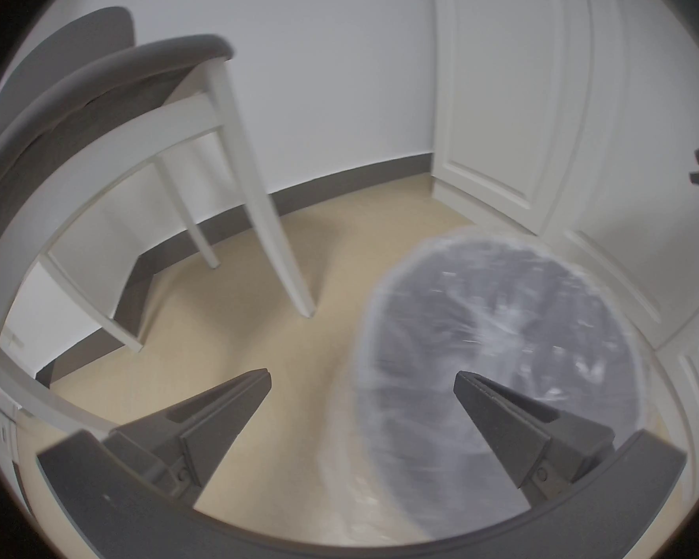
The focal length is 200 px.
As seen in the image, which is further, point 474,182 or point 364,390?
point 474,182

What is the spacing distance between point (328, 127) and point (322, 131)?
0.02 m

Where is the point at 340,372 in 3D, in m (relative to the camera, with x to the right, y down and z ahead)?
(-0.016, 0.159, 0.329)

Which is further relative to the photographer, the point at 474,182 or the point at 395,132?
the point at 395,132

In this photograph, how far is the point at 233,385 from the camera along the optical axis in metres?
0.07

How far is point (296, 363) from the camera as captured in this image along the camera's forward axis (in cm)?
34.7

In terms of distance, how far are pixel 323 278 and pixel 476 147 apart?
1.730ft

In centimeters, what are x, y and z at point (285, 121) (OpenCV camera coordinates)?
(-19.5, -46.7, 49.7)

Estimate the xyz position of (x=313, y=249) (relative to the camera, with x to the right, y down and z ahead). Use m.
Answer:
(-0.099, -0.082, 0.551)

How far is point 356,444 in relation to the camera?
0.25m

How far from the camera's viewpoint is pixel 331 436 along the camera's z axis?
0.26 meters

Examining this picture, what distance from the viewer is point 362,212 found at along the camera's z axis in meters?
0.65

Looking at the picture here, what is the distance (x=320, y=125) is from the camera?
0.55 metres

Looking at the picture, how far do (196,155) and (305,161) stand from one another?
33.9 centimetres

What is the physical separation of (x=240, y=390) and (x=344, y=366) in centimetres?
28.7

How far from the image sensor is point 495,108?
308mm

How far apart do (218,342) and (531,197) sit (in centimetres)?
77.3

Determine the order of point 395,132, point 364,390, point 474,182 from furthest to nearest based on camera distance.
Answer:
point 395,132 → point 474,182 → point 364,390

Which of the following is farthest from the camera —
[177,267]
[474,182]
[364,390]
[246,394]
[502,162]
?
[177,267]

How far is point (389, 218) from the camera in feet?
2.01

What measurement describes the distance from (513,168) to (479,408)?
1.771ft

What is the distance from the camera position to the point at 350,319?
39.6 cm

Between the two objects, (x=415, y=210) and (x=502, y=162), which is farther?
(x=415, y=210)
